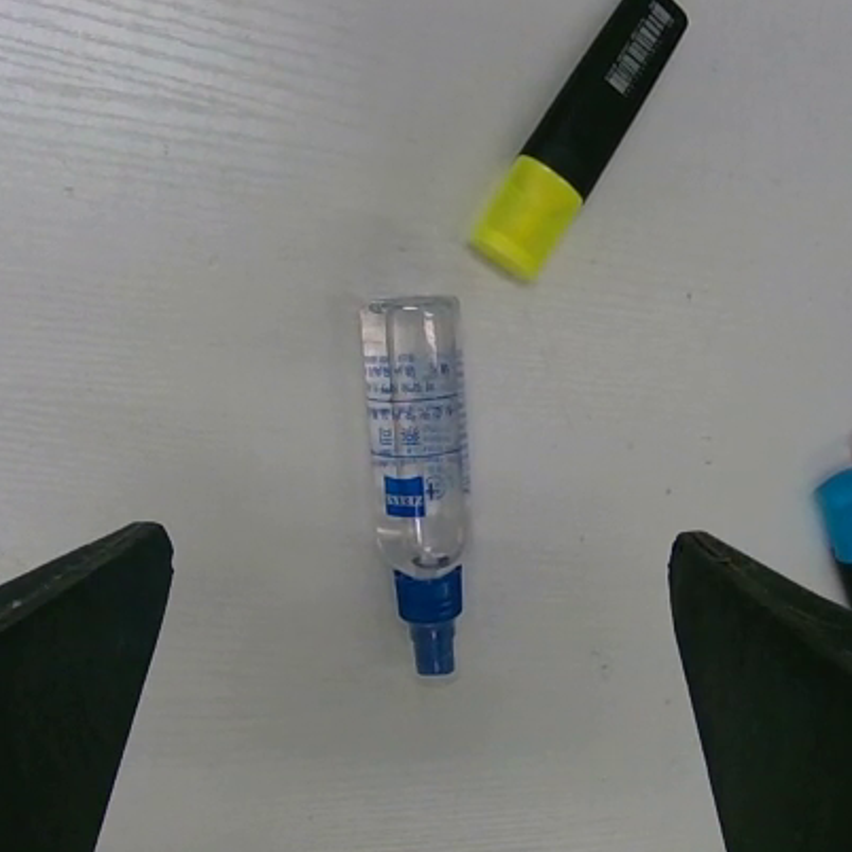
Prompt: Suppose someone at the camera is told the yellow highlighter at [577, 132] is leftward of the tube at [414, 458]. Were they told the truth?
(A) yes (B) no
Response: (B)

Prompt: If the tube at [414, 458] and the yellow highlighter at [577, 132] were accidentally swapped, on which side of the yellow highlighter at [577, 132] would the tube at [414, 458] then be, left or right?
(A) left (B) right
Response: (B)

